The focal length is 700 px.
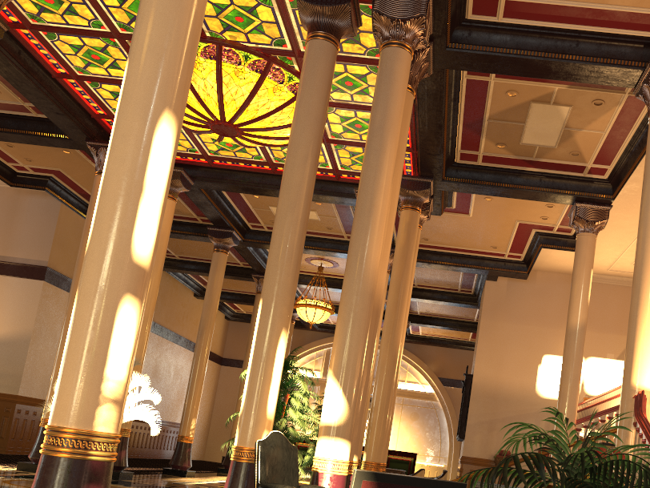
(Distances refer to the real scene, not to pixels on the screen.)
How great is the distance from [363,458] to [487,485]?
8381 millimetres

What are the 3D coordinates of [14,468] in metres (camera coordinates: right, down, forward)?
(-5.29, 3.87, 12.24)

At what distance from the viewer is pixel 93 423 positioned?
361 centimetres

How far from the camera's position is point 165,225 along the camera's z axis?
13974 millimetres

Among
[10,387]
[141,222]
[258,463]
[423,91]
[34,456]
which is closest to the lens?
[141,222]

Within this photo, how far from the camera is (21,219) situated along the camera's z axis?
17607 mm

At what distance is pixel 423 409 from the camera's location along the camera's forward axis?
91.0ft

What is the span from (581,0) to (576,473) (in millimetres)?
6236

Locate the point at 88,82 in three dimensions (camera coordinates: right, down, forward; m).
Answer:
(-3.70, -2.44, 12.10)

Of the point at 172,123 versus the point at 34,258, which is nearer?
the point at 172,123

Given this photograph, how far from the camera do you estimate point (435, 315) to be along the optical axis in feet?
79.1

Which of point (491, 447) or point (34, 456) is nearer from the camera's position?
point (34, 456)

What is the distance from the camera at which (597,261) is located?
16222mm

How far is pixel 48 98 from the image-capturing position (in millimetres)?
12246

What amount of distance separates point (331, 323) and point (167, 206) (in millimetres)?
15397

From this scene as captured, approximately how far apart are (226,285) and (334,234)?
8.57 m

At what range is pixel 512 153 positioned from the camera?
11611 millimetres

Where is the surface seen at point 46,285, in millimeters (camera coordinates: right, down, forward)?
(-6407, 1044, 17173)

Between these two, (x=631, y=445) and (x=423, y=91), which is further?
(x=423, y=91)

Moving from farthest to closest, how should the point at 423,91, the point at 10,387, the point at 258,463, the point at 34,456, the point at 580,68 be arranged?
1. the point at 10,387
2. the point at 34,456
3. the point at 423,91
4. the point at 580,68
5. the point at 258,463

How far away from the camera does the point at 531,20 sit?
843cm

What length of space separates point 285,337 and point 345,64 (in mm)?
4477

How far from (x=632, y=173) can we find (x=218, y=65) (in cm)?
691
